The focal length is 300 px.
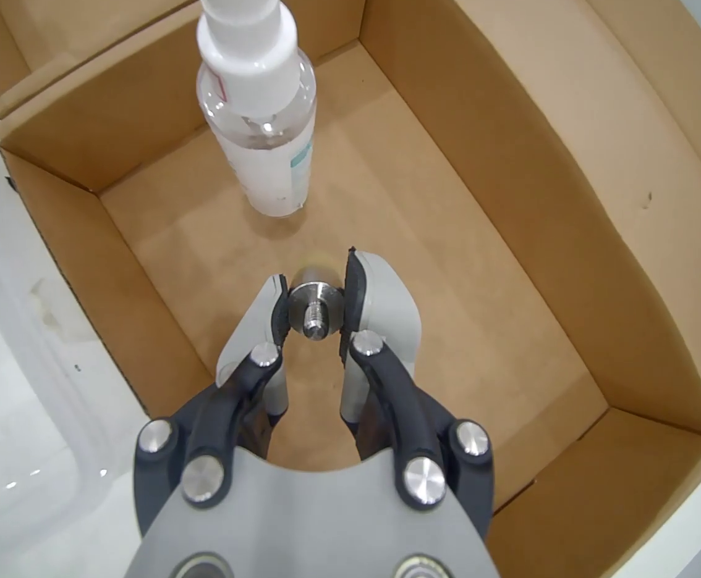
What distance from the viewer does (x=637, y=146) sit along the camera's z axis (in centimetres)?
16.6

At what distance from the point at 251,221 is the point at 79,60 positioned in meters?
0.107

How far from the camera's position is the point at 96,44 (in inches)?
4.28

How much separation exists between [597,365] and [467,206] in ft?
0.441

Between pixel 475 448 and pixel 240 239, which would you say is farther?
pixel 240 239

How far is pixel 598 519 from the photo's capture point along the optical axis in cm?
15.2

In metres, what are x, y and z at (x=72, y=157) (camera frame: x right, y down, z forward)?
(-0.146, -0.069, 0.135)

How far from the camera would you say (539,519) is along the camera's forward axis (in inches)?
6.75

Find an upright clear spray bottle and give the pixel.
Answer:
(263,116)

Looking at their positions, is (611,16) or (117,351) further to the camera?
(611,16)

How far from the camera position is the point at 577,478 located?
178 millimetres

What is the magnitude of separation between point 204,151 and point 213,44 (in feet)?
0.411

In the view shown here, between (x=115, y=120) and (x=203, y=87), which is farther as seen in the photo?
(x=115, y=120)

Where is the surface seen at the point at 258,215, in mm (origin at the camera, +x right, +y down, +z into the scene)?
(-58, -45, 178)

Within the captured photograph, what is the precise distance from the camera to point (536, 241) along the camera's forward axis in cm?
18.1

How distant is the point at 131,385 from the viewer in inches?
4.24

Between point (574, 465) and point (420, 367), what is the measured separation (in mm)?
115

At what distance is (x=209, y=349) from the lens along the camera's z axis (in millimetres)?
172
